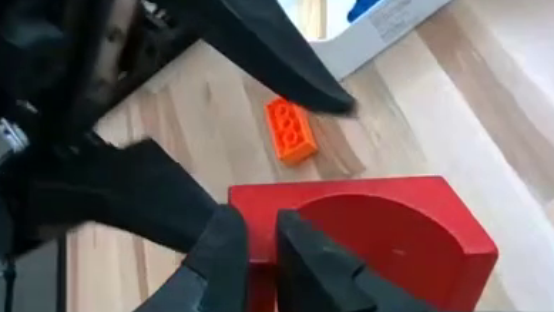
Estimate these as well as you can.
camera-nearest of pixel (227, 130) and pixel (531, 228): pixel (531, 228)
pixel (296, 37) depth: 13.2 centimeters
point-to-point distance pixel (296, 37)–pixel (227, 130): 38.3 centimeters
